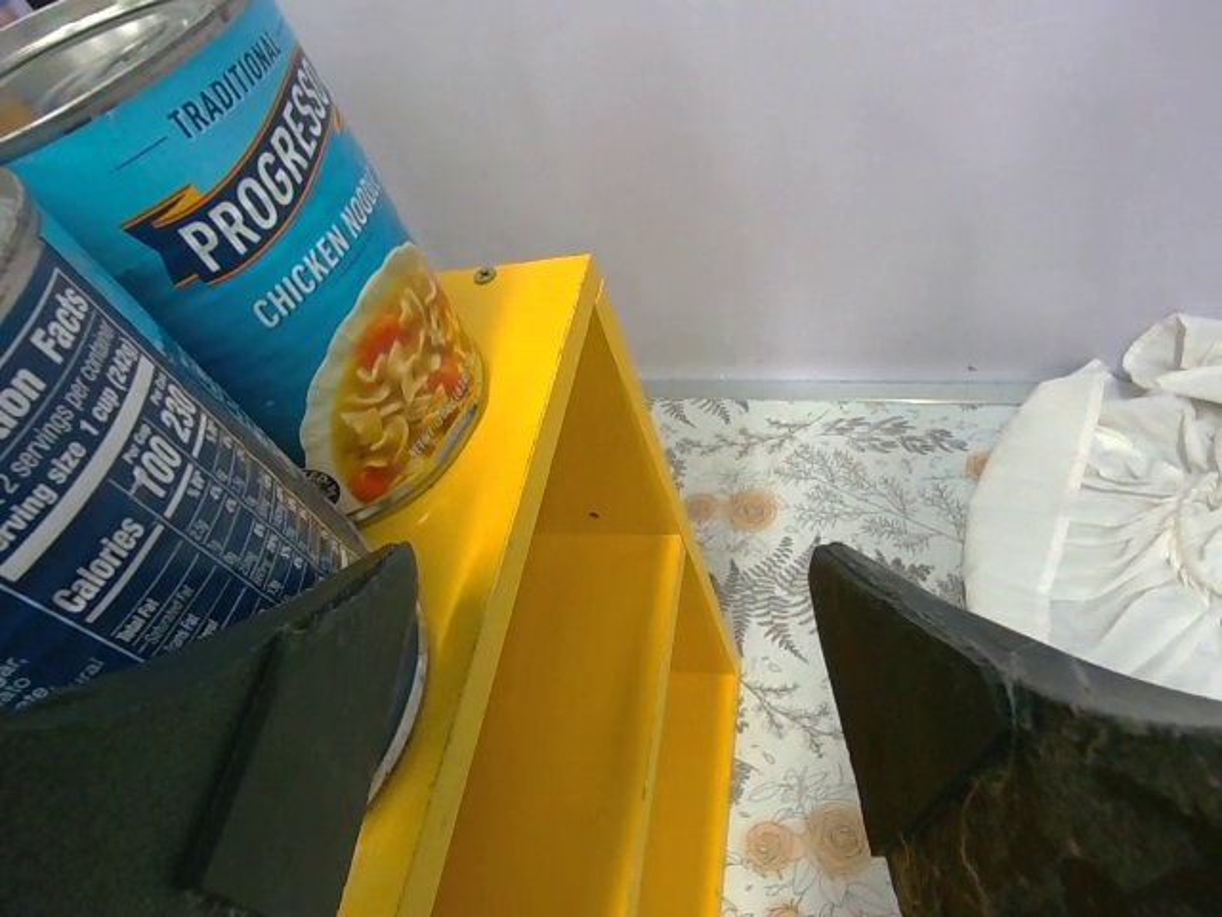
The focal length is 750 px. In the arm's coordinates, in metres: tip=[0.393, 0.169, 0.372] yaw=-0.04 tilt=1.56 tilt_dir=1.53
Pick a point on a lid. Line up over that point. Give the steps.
Lid: at (79, 56)
Going straight down, the gripper lands at: (796, 895)
Offset right in the image ≈ -0.089 m
Offset up in the image ≈ 0.081 m
Image right, in the arm's axes = (cos(yaw), sin(yaw)) = (cos(-0.04), sin(-0.04)) = (0.999, -0.040)
Image up, in the arm's axes = (-sin(yaw), cos(yaw)) = (0.040, 0.999)
Move = offset right × image right + offset up × image up = -0.089 × (0.999, -0.040) + 0.081 × (0.040, 0.999) = (-0.086, 0.084) m
Goal = tip + move = (0.393, 0.169) + (-0.086, 0.084) = (0.307, 0.253) m
Distance to move = √((-0.086)² + 0.084²) = 0.120 m
Lined up already (within 0.02 m)? 0.120 ≥ 0.02, so no
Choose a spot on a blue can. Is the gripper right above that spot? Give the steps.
Blue can: at (180, 132)
Going straight down, the gripper lands at: (796, 895)
Offset right in the image ≈ -0.053 m
Offset up in the image ≈ 0.043 m
Image right, in the arm's axes = (cos(yaw), sin(yaw)) = (cos(-0.04), sin(-0.04)) = (0.999, -0.040)
Image up, in the arm's axes = (-sin(yaw), cos(yaw)) = (0.040, 0.999)
Move = offset right × image right + offset up × image up = -0.053 × (0.999, -0.040) + 0.043 × (0.040, 0.999) = (-0.051, 0.045) m
Goal = tip + move = (0.393, 0.169) + (-0.051, 0.045) = (0.342, 0.214) m
Distance to move = √((-0.051)² + 0.045²) = 0.068 m
Lined up (within 0.02 m)? 0.068 ≥ 0.02, so no
